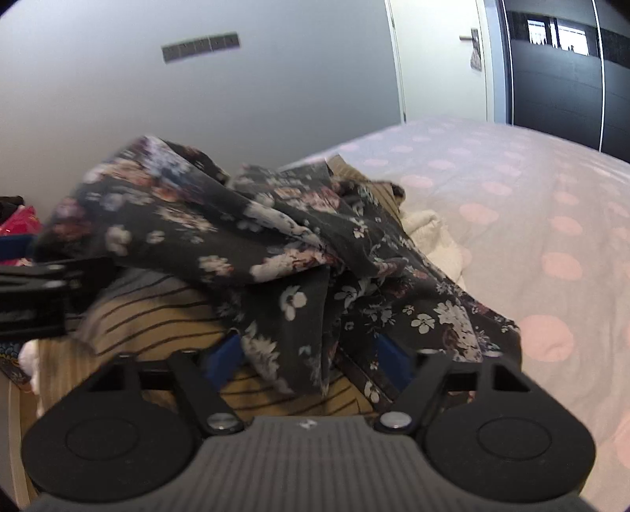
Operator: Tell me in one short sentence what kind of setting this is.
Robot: It is a bedroom with a bed, a white door and a dark glossy wardrobe.
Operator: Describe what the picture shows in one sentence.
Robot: A gripper with two black jaws is in front of a pile of clothes, including a dark floral fabric and a tan striped one, on a bed with a pink-dotted cover.
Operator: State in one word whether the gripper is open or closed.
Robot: Open
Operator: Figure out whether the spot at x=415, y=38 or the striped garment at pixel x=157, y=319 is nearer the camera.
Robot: the striped garment at pixel x=157, y=319
